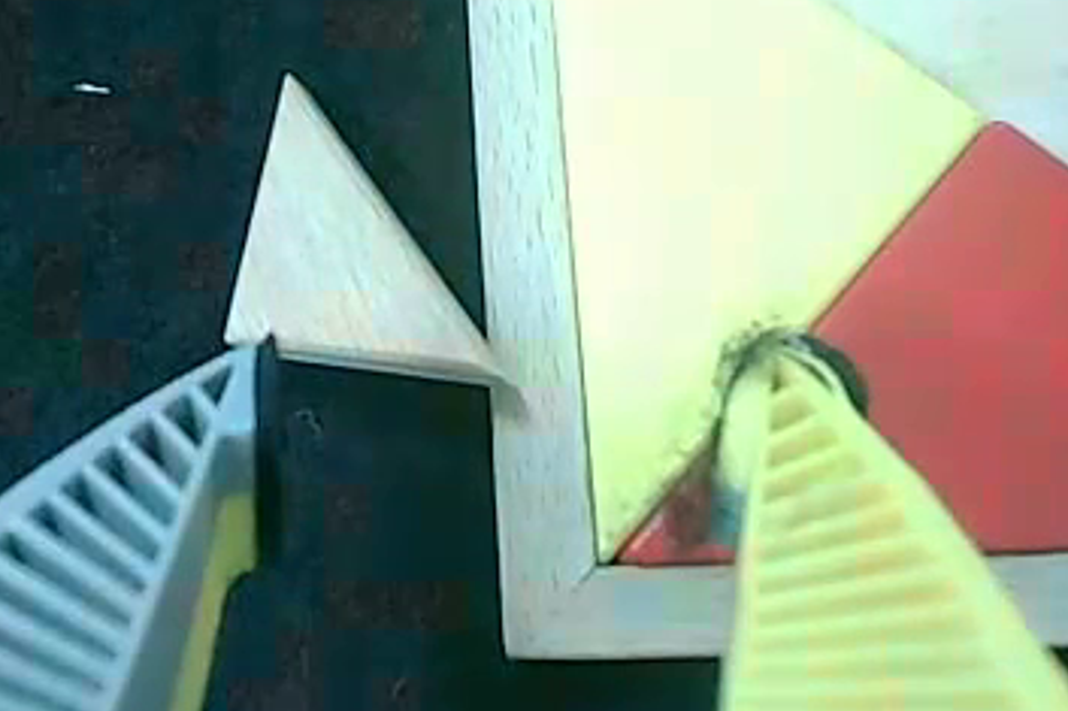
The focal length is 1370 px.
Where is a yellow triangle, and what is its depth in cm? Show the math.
Location: (751, 140)
Endpoints: (566, 183), (959, 152)
Size in pixels = sqrt((959 - 566)**2 + (183 - 152)**2) = 394 px
Real size ~ 4.5 cm
Depth = focal length * real size / size in pixels = 1370 * 4.5 / 394 = 15.6 cm
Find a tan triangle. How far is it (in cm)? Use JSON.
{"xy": [334, 276], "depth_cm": 15.7}
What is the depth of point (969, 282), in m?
0.15
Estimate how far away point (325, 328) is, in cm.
15.4
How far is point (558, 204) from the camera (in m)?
0.16
